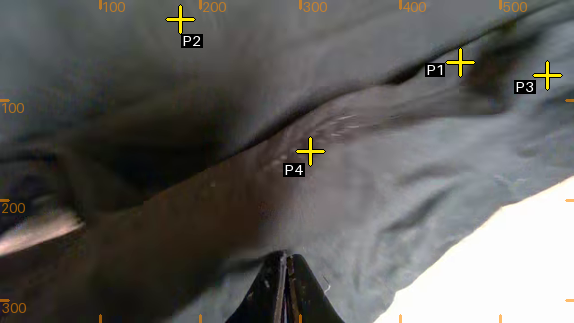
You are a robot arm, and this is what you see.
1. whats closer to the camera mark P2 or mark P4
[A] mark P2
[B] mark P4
[A]
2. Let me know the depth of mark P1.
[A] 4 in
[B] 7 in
[B]
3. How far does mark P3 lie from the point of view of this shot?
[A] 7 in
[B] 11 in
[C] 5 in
[A]
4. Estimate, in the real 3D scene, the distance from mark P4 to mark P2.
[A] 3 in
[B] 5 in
[A]
